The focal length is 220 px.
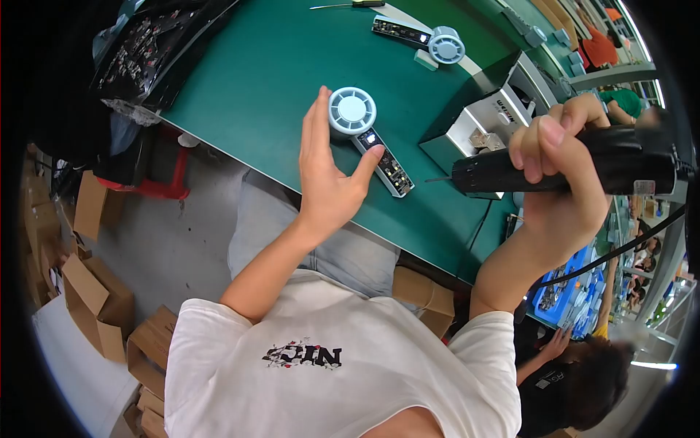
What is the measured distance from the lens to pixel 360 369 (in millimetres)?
218

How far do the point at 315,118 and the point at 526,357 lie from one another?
956 mm

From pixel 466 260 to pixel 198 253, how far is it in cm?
117.4

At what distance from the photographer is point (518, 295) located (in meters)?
0.24

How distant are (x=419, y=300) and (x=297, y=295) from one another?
1.904 feet

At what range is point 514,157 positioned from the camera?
11.8 cm

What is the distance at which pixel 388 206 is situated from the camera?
31.7cm

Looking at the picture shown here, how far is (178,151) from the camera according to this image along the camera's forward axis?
71.5 cm

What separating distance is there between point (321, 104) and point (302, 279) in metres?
0.32

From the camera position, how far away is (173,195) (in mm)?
799

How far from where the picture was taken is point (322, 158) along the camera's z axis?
8.39 inches

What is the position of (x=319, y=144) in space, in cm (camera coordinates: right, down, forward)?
(-4.3, -7.6, 21.1)

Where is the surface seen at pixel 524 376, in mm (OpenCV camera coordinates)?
(604, 578, 514)

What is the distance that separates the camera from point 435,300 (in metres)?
0.85

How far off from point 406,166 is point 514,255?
193 millimetres

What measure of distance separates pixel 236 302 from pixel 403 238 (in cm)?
27.3

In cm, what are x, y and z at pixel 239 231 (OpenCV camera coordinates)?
(-30.7, 2.5, 49.8)

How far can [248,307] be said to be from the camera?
0.29 metres
